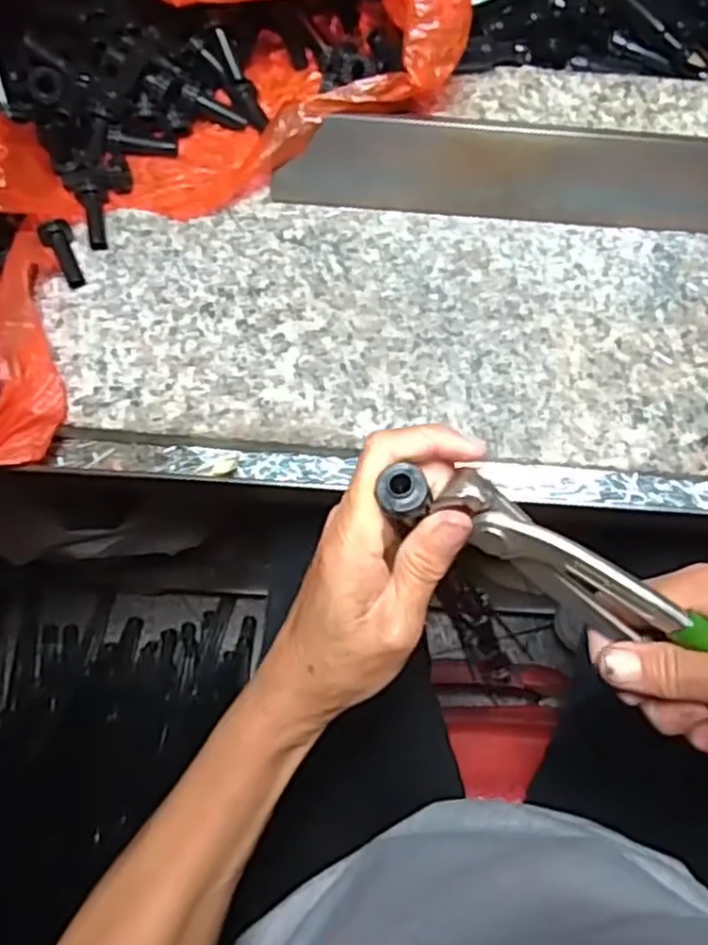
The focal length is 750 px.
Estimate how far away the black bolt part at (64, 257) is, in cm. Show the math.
Edge pixels: (52, 220), (72, 289)
Physical size ≈ 4.0 cm
Size in the image = √((72 - 52)² + (289 - 220)²) = 72 px
Distance = focal length · physical size / size in the image = 750 · 4.0 / 72 = 41.7 cm
